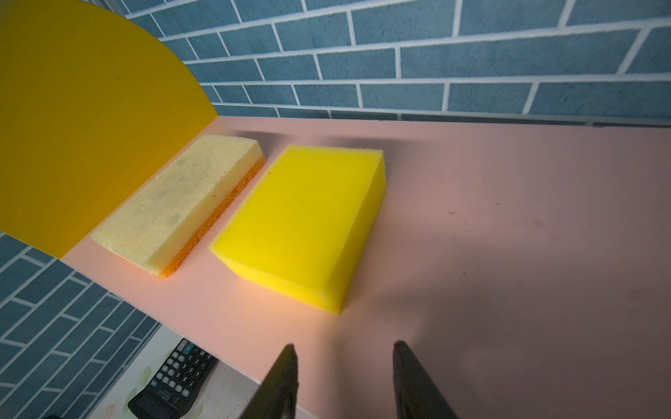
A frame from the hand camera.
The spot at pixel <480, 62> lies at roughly 267 millimetres from the camera.
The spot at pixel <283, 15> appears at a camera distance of 327 millimetres.
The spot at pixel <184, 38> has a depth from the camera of 440 millimetres.
